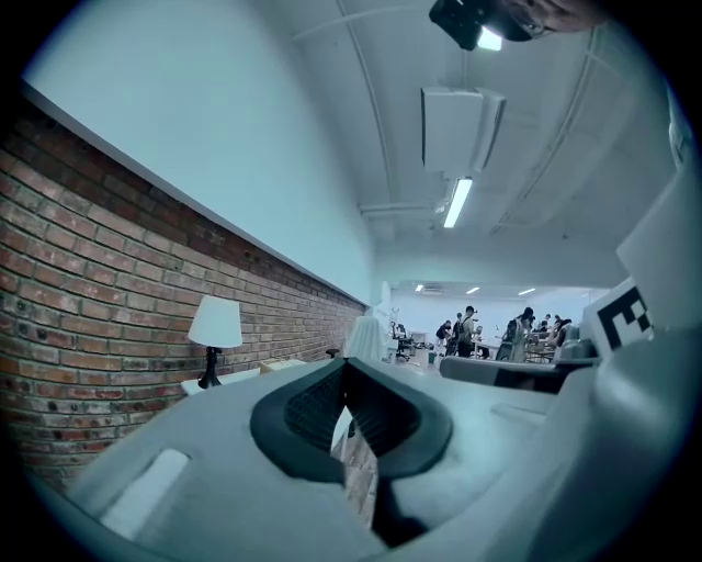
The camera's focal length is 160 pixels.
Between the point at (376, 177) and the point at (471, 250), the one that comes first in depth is the point at (376, 177).
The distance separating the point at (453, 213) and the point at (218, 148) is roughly 289 centimeters.
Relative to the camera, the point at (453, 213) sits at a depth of 226 centimeters.
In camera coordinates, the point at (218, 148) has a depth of 48 centimeters.
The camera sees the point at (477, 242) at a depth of 321 centimeters.
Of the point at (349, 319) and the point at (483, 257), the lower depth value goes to the point at (349, 319).
